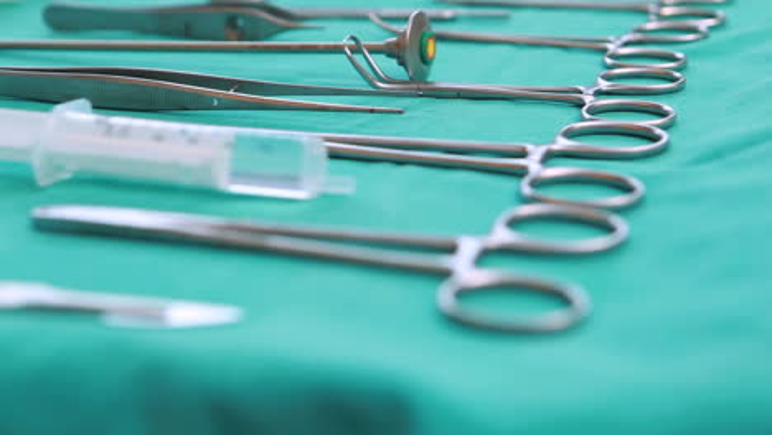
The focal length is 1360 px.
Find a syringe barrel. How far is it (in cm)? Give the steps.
Location: (178, 154)
Opposite edges: (40, 140), (324, 170)
Size in the image = √((324 − 40)² + (170 − 140)²) = 286 px
Physical size ≈ 7.2 cm
Distance = focal length × physical size ÷ size in the image = 1360 × 7.2 ÷ 286 = 34.2 cm
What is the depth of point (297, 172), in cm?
33.9
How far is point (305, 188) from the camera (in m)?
0.34
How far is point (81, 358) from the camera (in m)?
0.28
